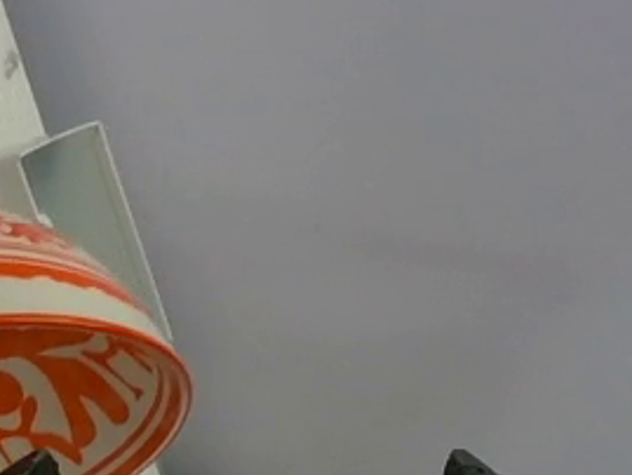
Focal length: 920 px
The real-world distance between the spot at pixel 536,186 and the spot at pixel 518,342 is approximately 11.9 cm.
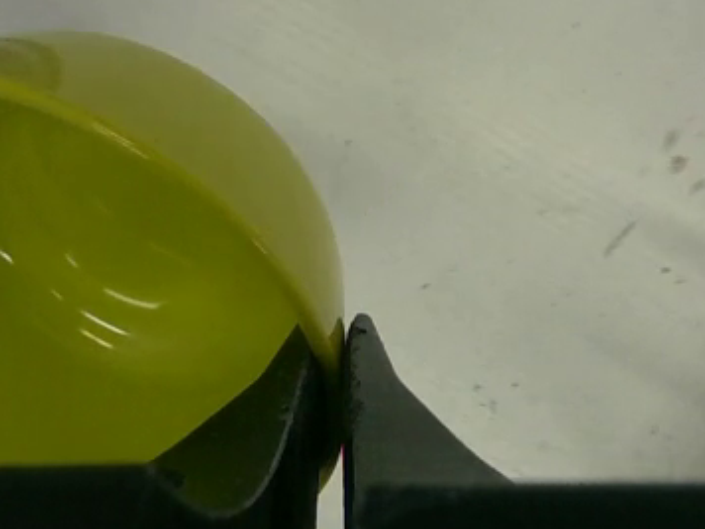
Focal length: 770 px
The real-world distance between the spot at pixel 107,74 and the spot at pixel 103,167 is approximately 5.6 cm.
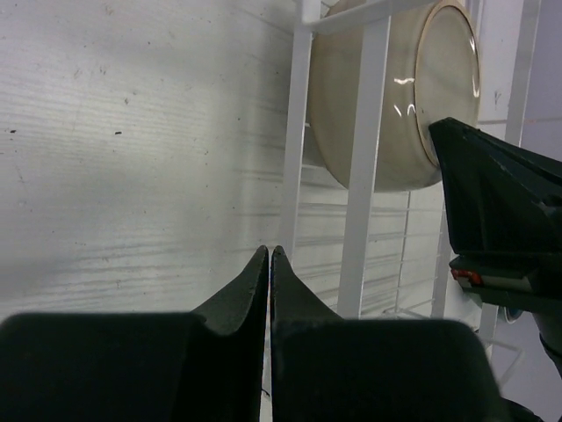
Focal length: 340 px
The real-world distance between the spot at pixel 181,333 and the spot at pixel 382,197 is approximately 36.1 cm.
